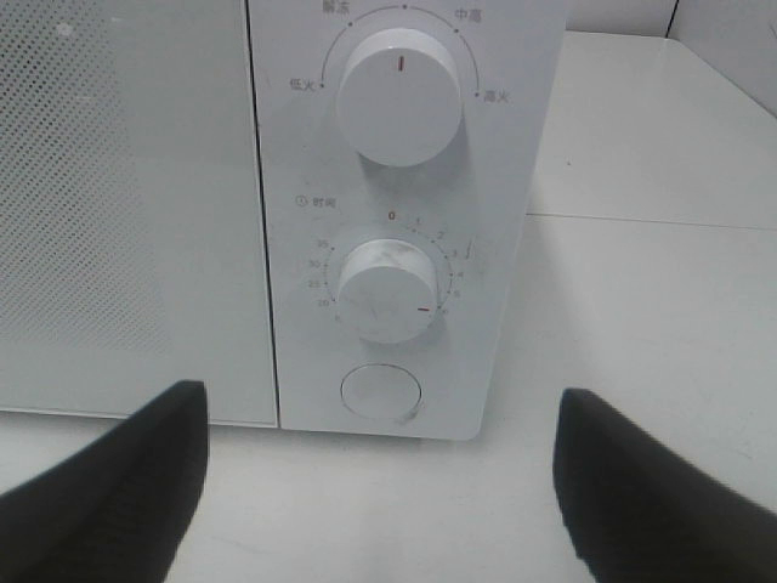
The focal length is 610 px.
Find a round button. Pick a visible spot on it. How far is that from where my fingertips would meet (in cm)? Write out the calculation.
Where the fingertips would meet: at (390, 426), depth ≈ 12.0 cm
Round button: at (401, 91), depth ≈ 17.3 cm
Forward = object depth - fingertip depth = 17.3 - 12.0 = 5.3 cm
Right of the fingertips ≈ 0.3 cm
Down from the fingertips ≈ -8.2 cm
Distance = √(forward² + right² + down²) = √(5.3² + 0.3² + (-8.2)²) = 9.8 cm
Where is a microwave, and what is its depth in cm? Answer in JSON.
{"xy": [262, 197], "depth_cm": 21.4}
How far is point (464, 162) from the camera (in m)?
0.202
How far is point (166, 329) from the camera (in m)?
0.249
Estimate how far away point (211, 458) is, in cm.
28.3
